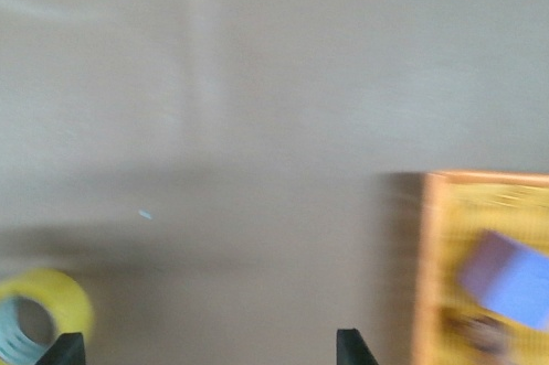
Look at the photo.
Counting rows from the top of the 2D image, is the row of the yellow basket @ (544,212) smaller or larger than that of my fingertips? smaller
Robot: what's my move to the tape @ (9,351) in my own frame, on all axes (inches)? left 8.8 / down 5.7 / forward 10.0
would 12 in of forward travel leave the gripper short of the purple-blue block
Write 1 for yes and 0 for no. 0
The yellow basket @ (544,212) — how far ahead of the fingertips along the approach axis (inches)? 9.7
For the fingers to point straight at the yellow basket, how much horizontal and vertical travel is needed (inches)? right 12.1 / up 0.0
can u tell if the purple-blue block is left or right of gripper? right
